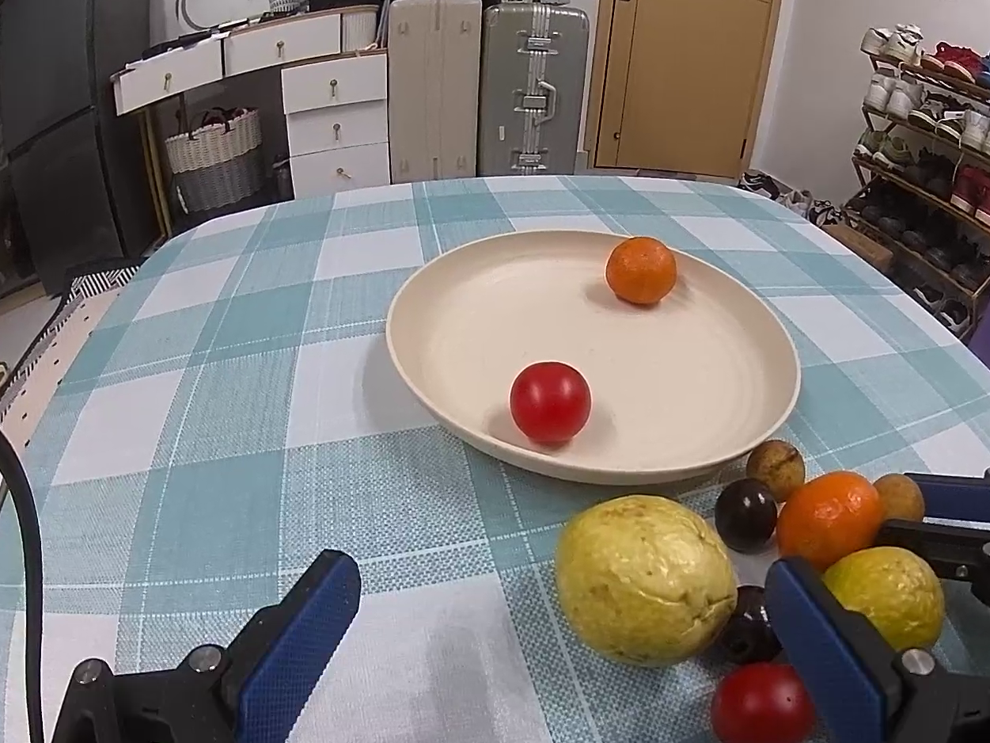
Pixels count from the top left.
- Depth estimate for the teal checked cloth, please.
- 23.7cm.
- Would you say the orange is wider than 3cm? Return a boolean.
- True
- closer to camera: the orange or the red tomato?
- The red tomato.
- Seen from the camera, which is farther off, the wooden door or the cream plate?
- The wooden door.
